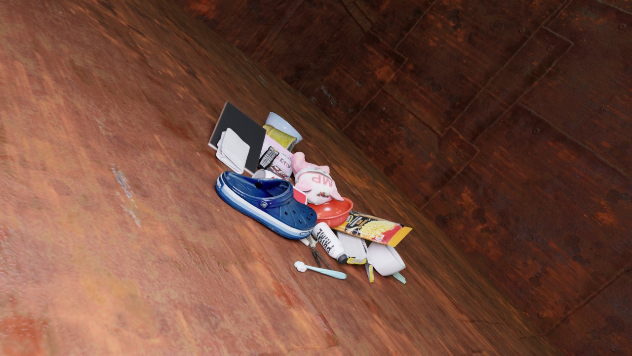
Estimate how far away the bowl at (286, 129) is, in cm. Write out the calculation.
Opposite edges: (267, 116), (302, 139)
True size ≈ 15.0 cm
Apparent size = √((302 - 267)² + (139 - 116)²) = 42 px
Focal length ≈ 450 px
Depth = focal length × true size / apparent size = 450 × 15.0 / 42 = 160.7 cm
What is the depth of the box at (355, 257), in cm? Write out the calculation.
Opposite edges: (336, 231), (372, 282)
True size ≈ 16.5 cm
Apparent size = √((372 - 336)² + (282 - 231)²) = 62 px
Depth = focal length × true size / apparent size = 450 × 16.5 / 62 = 119.8 cm
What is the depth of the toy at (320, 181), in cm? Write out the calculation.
Opposite edges: (299, 151), (323, 203)
True size ≈ 15.5 cm
Apparent size = √((323 - 299)² + (203 - 151)²) = 57 px
Depth = focal length × true size / apparent size = 450 × 15.5 / 57 = 122.4 cm
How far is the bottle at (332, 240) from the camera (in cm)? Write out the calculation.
Opposite edges: (316, 224), (346, 262)
True size ≈ 11.6 cm
Apparent size = √((346 - 316)² + (262 - 224)²) = 48 px
Depth = focal length × true size / apparent size = 450 × 11.6 / 48 = 108.8 cm
